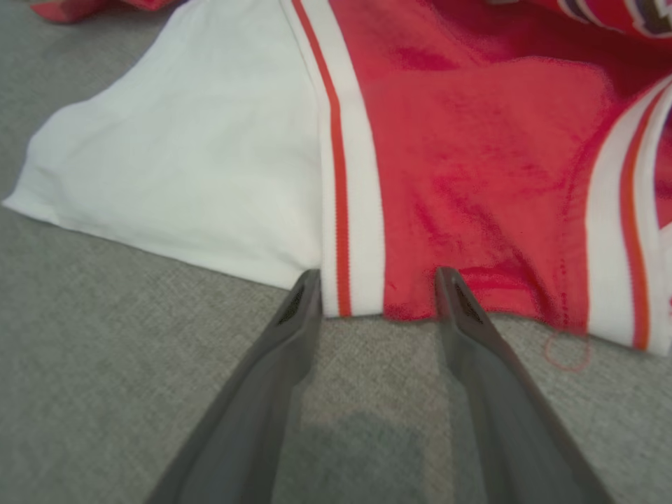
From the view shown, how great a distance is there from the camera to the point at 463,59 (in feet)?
0.391

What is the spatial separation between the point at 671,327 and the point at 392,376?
0.073m

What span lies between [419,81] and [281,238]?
6.8 centimetres

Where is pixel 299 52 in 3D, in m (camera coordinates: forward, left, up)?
(0.129, 0.013, 0.075)

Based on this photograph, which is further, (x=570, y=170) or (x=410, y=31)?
(x=410, y=31)

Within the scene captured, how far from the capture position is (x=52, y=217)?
120mm

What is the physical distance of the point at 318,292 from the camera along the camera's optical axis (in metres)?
0.091

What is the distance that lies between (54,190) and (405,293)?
119mm

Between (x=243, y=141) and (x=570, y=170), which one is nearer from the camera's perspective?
(x=570, y=170)

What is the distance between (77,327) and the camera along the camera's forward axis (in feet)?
0.339

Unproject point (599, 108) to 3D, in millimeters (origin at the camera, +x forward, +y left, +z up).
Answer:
(101, -84, 46)

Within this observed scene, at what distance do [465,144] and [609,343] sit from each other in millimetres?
67

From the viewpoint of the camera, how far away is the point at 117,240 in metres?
0.113

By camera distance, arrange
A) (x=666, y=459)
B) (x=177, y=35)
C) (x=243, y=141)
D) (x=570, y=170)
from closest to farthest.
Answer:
(x=666, y=459) < (x=570, y=170) < (x=243, y=141) < (x=177, y=35)

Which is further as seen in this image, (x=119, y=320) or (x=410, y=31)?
(x=410, y=31)

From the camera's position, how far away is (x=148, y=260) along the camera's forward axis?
4.29 inches

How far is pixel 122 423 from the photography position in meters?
0.090

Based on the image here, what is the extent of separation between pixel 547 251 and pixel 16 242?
0.165 m

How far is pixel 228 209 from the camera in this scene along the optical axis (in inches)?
4.30

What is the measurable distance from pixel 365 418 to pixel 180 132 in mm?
112

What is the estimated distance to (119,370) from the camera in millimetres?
96

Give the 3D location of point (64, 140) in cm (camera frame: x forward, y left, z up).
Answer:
(12.3, 9.3, 3.8)

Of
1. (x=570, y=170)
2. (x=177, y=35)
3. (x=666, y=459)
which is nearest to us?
(x=666, y=459)
